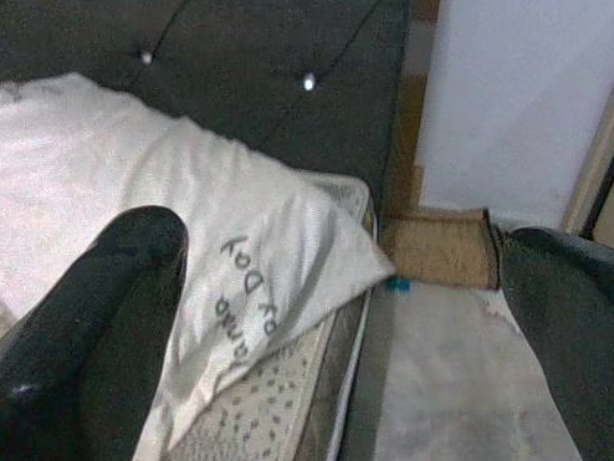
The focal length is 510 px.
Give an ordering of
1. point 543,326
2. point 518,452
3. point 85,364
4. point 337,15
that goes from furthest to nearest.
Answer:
1. point 518,452
2. point 337,15
3. point 543,326
4. point 85,364

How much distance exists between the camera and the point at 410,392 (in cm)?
93.8

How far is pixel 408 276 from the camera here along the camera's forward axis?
1.131 meters

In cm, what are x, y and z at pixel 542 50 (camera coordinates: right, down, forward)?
(48.7, -37.3, 101.1)

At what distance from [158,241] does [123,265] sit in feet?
0.039

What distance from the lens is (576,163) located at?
111.5 cm

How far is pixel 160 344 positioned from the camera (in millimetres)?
89

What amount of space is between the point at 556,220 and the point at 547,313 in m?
1.247

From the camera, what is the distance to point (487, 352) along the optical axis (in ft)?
3.319

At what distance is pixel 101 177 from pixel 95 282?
0.511m

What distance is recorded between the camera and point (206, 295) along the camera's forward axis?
1.582 ft

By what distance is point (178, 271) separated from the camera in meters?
0.096

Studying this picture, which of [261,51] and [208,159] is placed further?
[261,51]

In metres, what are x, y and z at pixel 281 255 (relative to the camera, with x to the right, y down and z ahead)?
(-0.027, 0.026, 0.533)

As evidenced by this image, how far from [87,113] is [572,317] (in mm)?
662

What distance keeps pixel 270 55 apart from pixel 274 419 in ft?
1.634

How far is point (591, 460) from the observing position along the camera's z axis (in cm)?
7.8

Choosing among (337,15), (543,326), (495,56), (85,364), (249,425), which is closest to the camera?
(85,364)

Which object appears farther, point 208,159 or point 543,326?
point 208,159

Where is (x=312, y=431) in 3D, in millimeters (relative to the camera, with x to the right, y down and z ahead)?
(5, 194, 494)

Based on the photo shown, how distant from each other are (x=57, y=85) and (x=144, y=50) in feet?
0.452

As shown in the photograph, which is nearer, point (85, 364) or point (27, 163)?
point (85, 364)

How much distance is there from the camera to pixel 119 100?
2.261ft
